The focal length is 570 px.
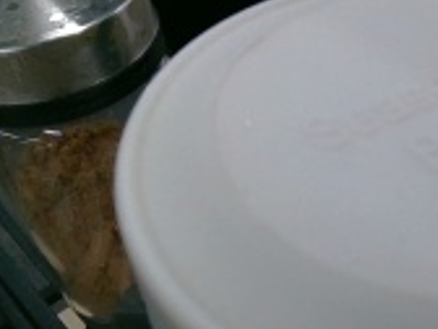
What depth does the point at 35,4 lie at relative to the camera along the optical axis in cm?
13.5

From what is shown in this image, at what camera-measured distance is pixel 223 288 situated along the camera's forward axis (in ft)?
0.197

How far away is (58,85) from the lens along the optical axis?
132 millimetres

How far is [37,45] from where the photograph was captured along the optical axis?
126 millimetres

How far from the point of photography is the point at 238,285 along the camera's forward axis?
6.0cm

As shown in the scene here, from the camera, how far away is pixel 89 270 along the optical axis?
173 millimetres

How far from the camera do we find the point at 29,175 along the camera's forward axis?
150 millimetres

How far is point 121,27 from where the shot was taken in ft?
0.440

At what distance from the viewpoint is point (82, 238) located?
0.539 feet
